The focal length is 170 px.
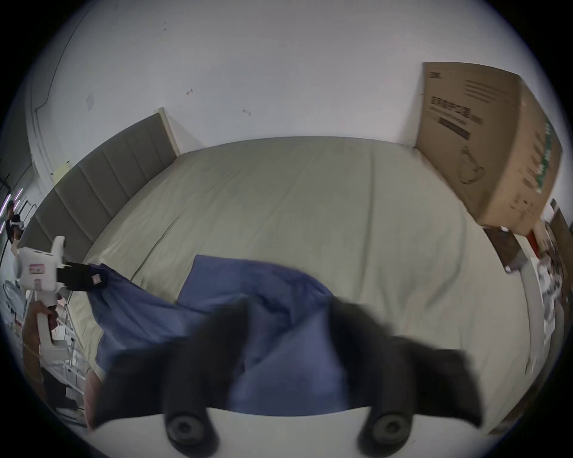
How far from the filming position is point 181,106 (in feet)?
2.378

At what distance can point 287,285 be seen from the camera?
25.9cm

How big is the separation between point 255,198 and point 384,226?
323 mm

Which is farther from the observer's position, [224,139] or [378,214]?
[224,139]

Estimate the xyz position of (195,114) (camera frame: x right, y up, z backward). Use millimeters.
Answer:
(-543, 692, -771)

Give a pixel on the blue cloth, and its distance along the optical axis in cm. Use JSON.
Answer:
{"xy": [278, 328], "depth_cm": 20.3}

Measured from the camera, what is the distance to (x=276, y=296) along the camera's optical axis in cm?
24.1

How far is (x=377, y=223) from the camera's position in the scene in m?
0.333

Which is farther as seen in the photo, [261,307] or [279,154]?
[279,154]

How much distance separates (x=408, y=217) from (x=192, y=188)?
67.0cm

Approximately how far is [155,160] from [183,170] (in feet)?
1.076

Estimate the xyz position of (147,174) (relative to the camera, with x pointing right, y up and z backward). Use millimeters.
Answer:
(-803, 316, -732)

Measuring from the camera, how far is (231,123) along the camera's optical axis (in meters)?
0.807

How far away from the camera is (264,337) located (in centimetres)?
19.1

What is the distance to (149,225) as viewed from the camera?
1.419 feet

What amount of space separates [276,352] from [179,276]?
9.73 inches

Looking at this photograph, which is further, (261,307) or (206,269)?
(206,269)

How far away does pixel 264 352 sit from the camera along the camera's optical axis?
7.02 inches
